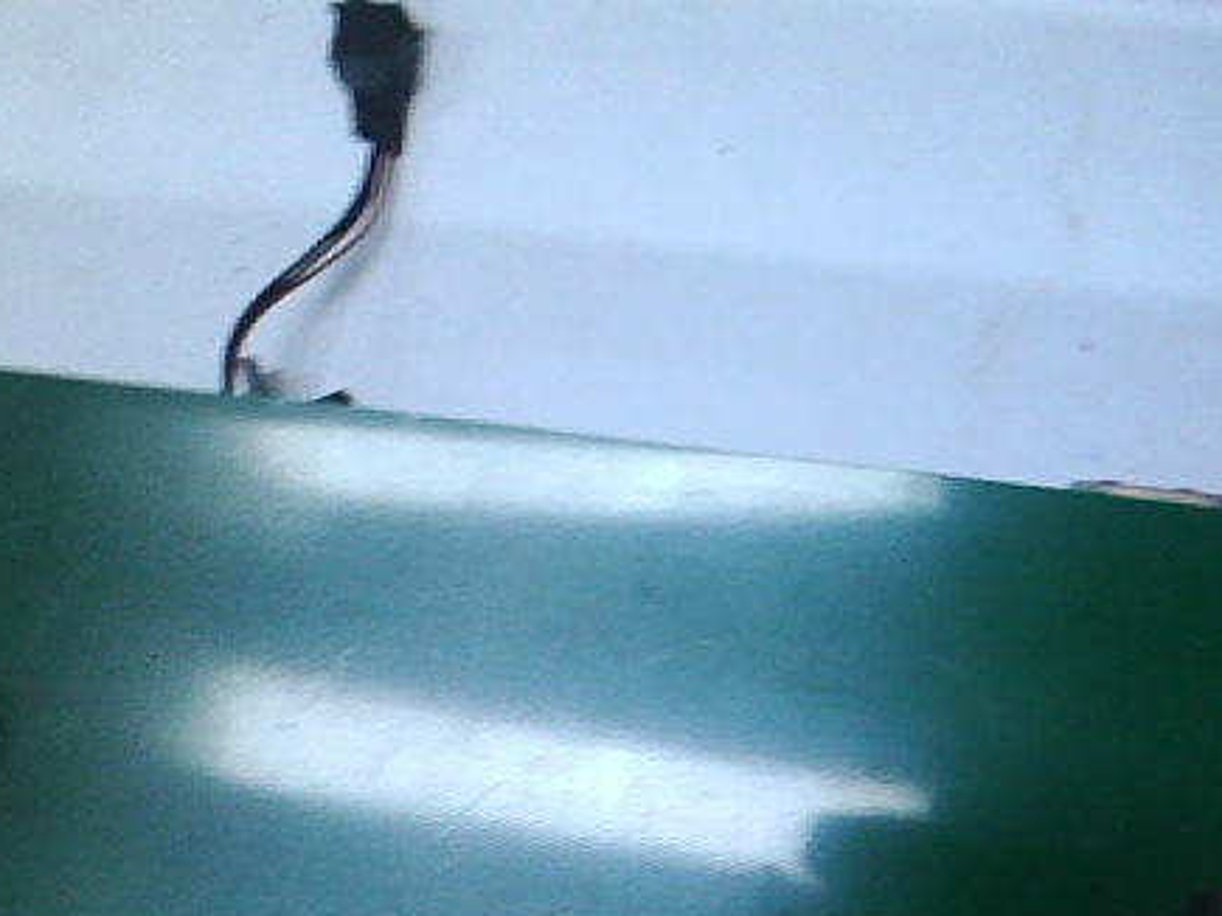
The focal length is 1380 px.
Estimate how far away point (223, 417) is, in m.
0.300
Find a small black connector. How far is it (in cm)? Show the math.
Location: (377, 49)
Opposite edges: (336, 72), (417, 80)
Size in the image = sqrt((417 - 336)**2 + (80 - 72)**2) = 81 px
True size ~ 2.1 cm
Depth = focal length * true size / size in the image = 1380 * 2.1 / 81 = 35.8 cm
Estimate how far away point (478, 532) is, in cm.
29.2
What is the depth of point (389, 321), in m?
0.378
